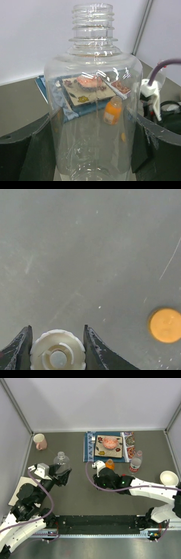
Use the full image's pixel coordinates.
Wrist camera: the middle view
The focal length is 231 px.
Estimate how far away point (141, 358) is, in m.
0.271
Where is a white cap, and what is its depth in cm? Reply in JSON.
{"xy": [58, 358], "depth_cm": 12.5}
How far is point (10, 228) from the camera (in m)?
0.299
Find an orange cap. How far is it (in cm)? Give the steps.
Position in the image: (167, 325)
Edges: (163, 342), (171, 308)
Size in pixels = sqrt((171 - 163)**2 + (342 - 308)**2) = 35 px
Actual size ~ 4.0 cm
Depth = focal length * actual size / size in pixels = 231 * 4.0 / 35 = 26.4 cm
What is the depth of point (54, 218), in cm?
29.1
